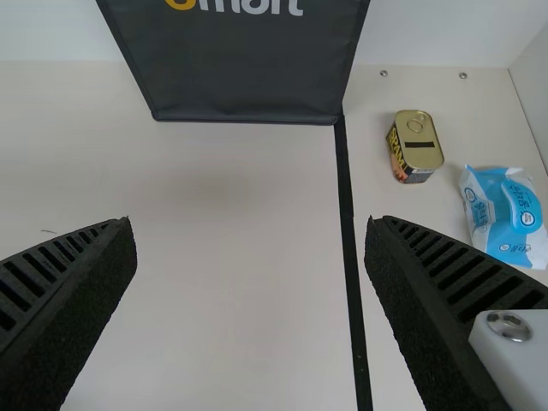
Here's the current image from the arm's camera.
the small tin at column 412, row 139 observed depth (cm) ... 47
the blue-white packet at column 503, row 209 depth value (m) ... 0.42
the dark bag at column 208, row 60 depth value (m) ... 0.44
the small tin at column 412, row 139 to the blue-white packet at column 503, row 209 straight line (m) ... 0.15
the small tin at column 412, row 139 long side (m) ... 0.11
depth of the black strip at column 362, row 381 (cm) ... 39
